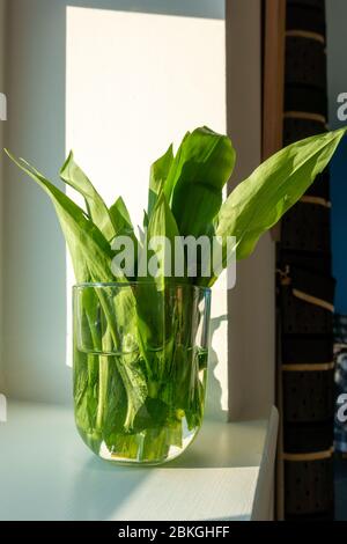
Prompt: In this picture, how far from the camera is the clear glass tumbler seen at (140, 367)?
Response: Estimated at 56.4 cm.

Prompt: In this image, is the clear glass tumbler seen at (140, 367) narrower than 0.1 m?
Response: Yes

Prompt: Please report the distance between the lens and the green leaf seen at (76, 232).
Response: Depth: 56.9 cm.

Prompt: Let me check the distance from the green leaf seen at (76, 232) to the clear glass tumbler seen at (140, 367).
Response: I'd say 9.2 cm.

